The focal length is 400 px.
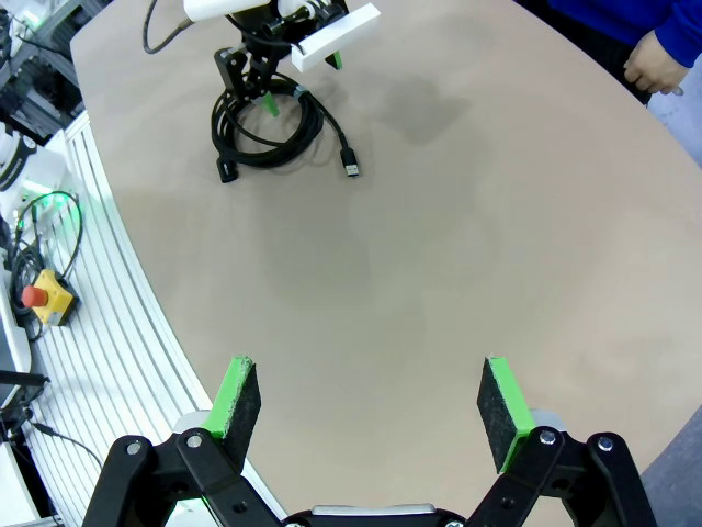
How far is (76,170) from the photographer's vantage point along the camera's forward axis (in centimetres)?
71.1

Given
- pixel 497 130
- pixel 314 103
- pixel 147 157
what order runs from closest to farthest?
pixel 497 130 < pixel 314 103 < pixel 147 157

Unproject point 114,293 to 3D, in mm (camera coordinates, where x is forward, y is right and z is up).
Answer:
(607, -409, -37)

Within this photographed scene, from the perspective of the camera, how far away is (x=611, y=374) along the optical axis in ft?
1.018

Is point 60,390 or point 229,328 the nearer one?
point 229,328

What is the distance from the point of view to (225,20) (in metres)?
0.518

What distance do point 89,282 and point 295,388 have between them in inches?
20.11

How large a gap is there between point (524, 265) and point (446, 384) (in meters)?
0.134

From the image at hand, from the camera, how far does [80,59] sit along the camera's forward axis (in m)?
0.596

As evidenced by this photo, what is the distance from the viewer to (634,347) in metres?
0.311

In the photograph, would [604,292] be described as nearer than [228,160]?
Yes

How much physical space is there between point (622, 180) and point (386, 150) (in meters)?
0.262

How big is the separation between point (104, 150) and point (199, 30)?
243mm

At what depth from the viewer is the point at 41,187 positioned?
0.647 meters

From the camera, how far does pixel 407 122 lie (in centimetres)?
41.0

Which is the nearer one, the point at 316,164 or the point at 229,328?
the point at 229,328

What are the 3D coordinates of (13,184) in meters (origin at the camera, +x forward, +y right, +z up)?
(0.594, -0.694, 0.180)

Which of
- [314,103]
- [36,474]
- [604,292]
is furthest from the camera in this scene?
[36,474]

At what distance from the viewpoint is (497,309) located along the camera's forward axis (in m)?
0.348

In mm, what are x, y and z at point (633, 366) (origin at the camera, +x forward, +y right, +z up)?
(307, 273, -90)

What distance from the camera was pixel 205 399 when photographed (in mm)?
531

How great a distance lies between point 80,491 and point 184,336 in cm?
48.2

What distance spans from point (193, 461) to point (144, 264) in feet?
1.355
